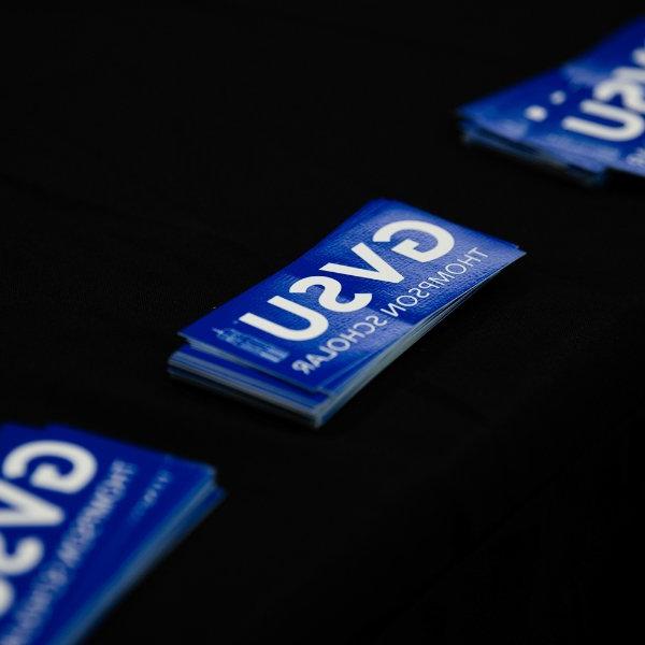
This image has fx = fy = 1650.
Tell me how far into the scene the blue printed card @ (340,309) sits, measured from the camera. Use inches. Answer in a sentence.
The blue printed card @ (340,309) sits 20.9 in from the camera.

Is it the point at (32,217) or the point at (400,416) that's farther from the camera? Answer in a sentence.
Depth comparison of the point at (32,217) and the point at (400,416): the farther is the point at (32,217).

If I'm looking through this camera, how far away is the point at (352,325) in inches? Answer in a sentence.
The point at (352,325) has a depth from the camera of 20.6 in.

